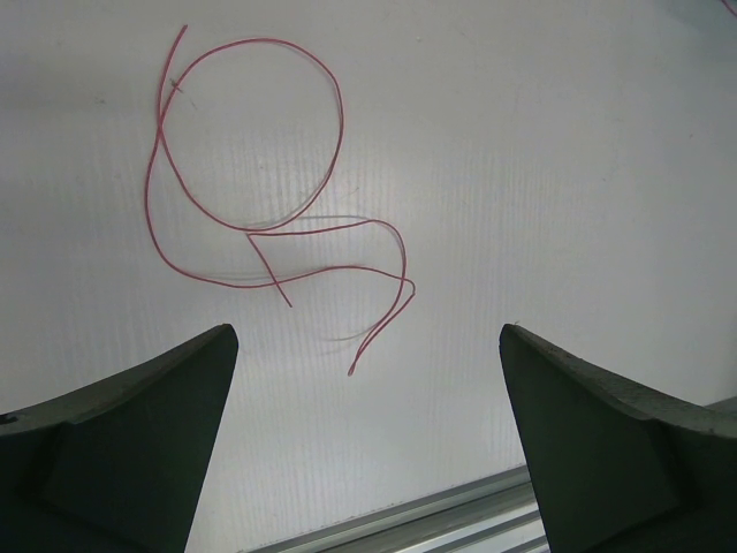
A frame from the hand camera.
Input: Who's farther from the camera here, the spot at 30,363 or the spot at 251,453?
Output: the spot at 251,453
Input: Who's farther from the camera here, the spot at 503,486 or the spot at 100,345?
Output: the spot at 503,486
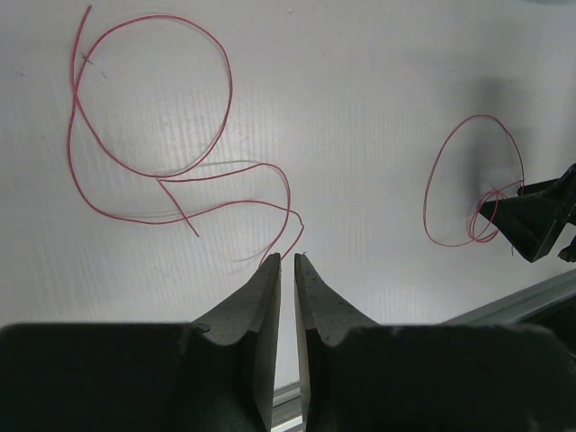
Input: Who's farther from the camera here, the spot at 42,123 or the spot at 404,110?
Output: the spot at 404,110
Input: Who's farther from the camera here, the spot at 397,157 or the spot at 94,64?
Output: the spot at 397,157
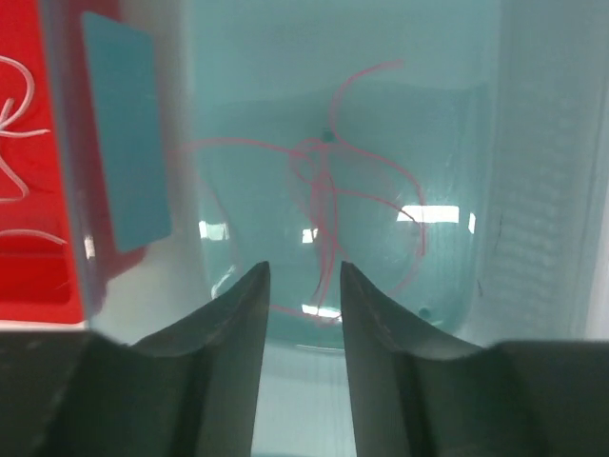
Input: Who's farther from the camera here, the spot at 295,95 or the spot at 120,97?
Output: the spot at 295,95
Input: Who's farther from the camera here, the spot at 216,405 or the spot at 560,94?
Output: the spot at 560,94
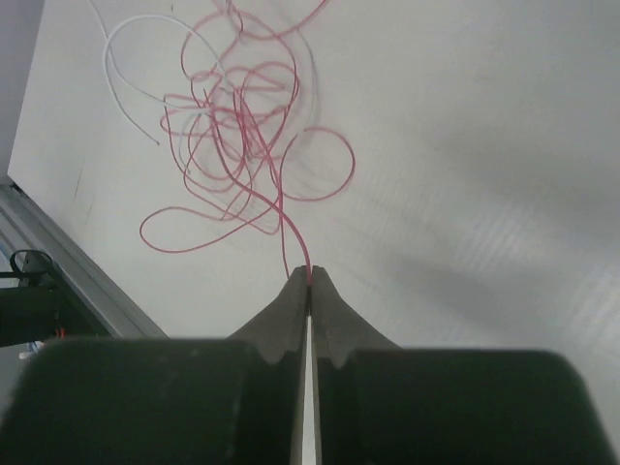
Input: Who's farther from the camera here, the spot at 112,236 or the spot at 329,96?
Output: the spot at 112,236
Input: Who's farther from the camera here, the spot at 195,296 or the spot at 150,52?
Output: the spot at 150,52
